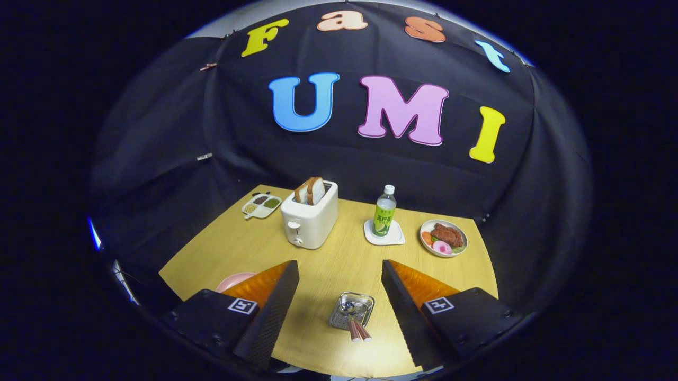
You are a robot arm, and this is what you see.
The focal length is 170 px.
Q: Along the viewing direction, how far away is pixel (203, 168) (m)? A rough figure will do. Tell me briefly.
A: Roughly 0.81 m from the viewpoint.
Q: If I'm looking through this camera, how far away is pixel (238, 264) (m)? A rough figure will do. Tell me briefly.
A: It's 0.44 m away.
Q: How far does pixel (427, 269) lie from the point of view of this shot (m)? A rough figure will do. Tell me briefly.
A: Roughly 0.44 m from the viewpoint.
